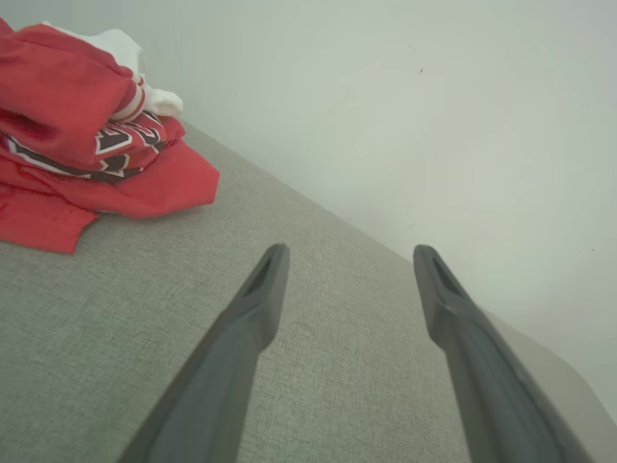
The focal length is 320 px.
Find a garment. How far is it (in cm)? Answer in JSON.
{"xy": [44, 129], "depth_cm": 16.1}
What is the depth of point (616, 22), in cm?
50.3
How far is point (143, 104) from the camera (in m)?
0.23
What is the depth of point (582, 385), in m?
0.59
